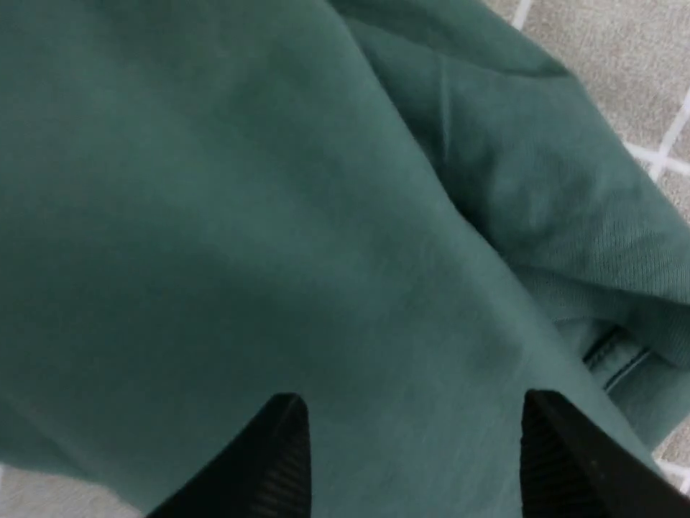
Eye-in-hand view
Depth estimate for the point at 425,120, please.
=> 15.2 cm.
How far apart, point to point, are the point at 353,254 and the point at 6,135?
=> 8.4 cm.
Could you estimate how far the point at 456,290 is from the camera?
=> 15.8 cm.
How far does the camera sit from the point at 169,77?
=> 15.4 cm.
Less than 6.3 cm from the camera: is that where the point at 381,119 is? Answer yes or no.
=> No.
Depth reading at the point at 353,254?
=> 15.7 cm.
